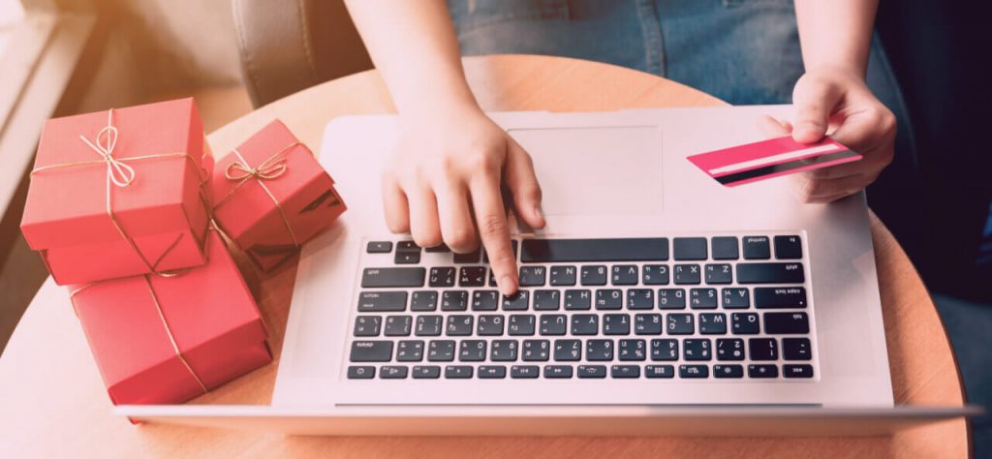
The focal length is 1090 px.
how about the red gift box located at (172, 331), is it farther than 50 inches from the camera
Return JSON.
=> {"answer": false}
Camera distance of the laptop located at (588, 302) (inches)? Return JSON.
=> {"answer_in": 23.3}
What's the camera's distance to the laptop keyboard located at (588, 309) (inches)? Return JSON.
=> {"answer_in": 23.3}
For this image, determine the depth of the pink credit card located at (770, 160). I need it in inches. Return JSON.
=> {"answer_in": 22.2}
